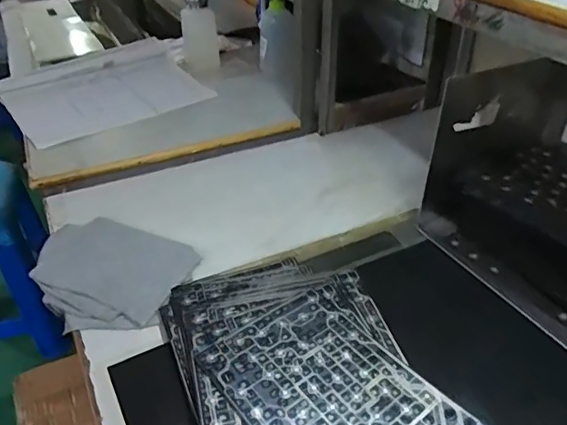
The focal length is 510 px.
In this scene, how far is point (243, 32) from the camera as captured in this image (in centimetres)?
102.0

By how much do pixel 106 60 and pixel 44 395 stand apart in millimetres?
759

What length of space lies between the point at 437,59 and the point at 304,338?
1.983 feet

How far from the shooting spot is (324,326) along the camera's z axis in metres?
0.42

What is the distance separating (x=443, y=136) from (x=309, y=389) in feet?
0.94

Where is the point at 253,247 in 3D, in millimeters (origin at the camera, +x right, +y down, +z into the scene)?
(-31, 35, 521)

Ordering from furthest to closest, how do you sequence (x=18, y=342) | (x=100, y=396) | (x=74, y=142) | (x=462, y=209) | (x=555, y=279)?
(x=18, y=342), (x=74, y=142), (x=462, y=209), (x=555, y=279), (x=100, y=396)

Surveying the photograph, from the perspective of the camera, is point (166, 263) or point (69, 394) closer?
point (166, 263)

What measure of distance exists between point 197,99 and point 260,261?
377 millimetres

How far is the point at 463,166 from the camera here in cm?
53.3

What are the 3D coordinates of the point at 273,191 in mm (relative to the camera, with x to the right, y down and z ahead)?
(-12, -25, 596)

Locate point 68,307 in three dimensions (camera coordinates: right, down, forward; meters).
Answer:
(-0.195, 0.086, 0.457)

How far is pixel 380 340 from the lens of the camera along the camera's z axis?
1.355 ft

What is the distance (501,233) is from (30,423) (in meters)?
1.04

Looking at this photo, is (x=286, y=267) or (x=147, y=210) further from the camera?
(x=147, y=210)

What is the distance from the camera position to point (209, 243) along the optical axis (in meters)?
0.53

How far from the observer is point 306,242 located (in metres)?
0.54

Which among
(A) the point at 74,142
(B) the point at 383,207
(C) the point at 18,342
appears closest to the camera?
(B) the point at 383,207

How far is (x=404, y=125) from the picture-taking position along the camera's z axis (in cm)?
77.1

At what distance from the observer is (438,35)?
2.642 ft

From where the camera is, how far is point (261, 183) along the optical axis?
61.3 centimetres

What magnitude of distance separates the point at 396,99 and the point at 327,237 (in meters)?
0.41

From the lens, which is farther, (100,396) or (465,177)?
(465,177)
